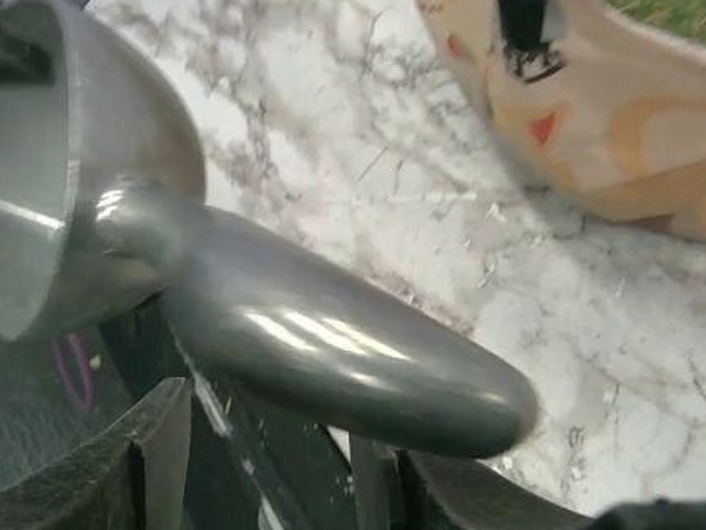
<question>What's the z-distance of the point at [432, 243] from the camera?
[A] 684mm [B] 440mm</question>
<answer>B</answer>
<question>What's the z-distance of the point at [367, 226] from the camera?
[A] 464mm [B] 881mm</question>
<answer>A</answer>
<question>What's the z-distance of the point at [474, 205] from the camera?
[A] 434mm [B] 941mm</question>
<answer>A</answer>
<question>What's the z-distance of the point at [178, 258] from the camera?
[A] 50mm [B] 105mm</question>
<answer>B</answer>
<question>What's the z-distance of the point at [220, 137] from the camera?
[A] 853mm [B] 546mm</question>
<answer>B</answer>
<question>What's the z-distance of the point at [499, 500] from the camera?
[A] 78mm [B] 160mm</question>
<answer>A</answer>
